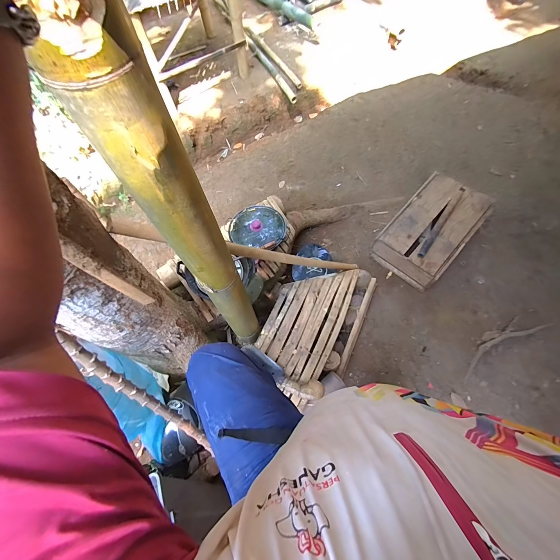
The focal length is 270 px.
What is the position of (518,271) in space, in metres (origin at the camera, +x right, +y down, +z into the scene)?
(1.263, -0.044, 1.446)

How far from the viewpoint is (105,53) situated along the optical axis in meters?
0.255

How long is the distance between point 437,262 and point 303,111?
6.501ft

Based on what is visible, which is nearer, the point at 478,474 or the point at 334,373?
the point at 478,474

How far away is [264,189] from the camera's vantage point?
184.7 cm

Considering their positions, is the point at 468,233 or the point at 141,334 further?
the point at 468,233

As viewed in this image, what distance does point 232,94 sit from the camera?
2362 millimetres

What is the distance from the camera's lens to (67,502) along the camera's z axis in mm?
118

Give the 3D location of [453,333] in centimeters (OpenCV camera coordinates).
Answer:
(87.1, 27.0, 137.2)

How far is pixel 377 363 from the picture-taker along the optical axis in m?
1.354

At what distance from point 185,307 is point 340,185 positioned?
128.8 cm

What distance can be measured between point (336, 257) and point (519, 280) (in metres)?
0.939

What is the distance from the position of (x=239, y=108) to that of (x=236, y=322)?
2.092m

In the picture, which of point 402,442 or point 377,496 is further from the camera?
point 402,442

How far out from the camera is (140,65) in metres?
0.290

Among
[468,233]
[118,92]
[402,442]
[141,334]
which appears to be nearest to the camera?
[402,442]

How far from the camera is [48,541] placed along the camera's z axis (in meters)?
0.109

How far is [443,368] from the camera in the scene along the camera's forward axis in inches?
51.75

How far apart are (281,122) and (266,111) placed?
16.3cm

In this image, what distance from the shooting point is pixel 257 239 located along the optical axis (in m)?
1.432

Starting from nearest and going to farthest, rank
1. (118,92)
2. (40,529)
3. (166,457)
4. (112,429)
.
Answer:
(40,529) → (112,429) → (118,92) → (166,457)

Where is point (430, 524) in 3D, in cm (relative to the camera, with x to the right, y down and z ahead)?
(8.5, 13.8, 15.4)

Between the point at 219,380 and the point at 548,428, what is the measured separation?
1504 mm
